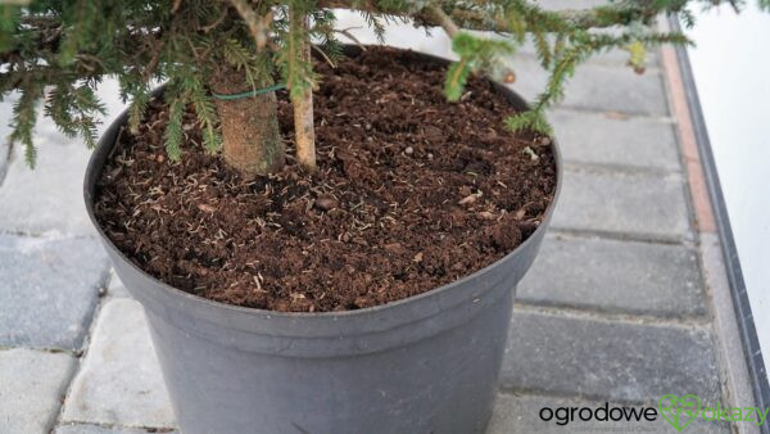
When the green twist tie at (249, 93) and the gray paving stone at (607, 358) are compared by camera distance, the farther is the gray paving stone.
